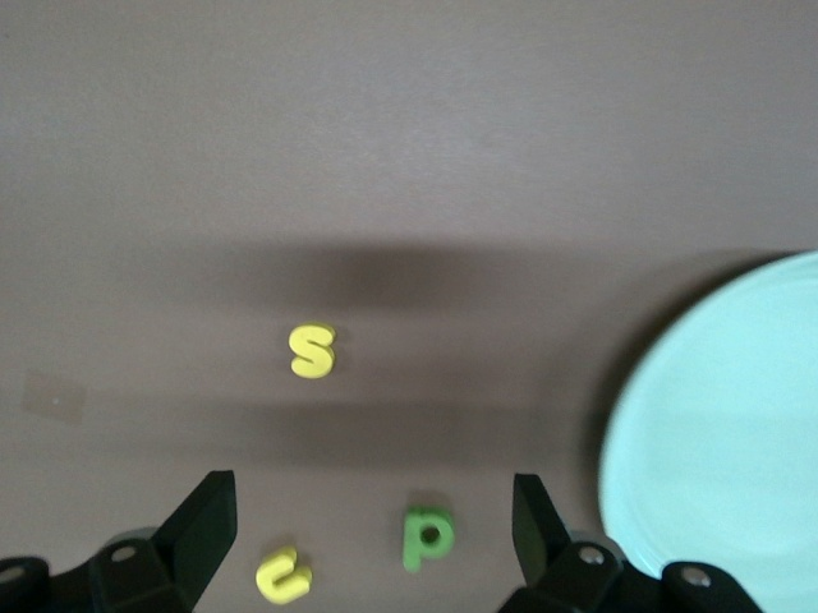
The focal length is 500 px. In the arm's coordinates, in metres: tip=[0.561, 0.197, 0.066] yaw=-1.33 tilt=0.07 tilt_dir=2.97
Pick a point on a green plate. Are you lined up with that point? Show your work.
Green plate: at (729, 447)
Where the gripper would land: (392, 403)
Error right in the picture ≈ 0.163 m
Error up in the picture ≈ -0.023 m
Picture right, in the arm's axes = (cos(yaw), sin(yaw)) = (cos(-1.33), sin(-1.33)) = (0.238, -0.971)
Picture up, in the arm's axes = (-sin(yaw), cos(yaw)) = (0.971, 0.238)
Move = error right × picture right + error up × picture up = 0.163 × (0.238, -0.971) + (-0.023) × (0.971, 0.238) = (0.016, -0.164) m
Target = tip + move = (0.561, 0.197) + (0.016, -0.164) = (0.577, 0.033) m
Distance to move = √(0.016² + (-0.164)²) = 0.165 m
Lined up (within 0.02 m)? 0.165 ≥ 0.02, so no
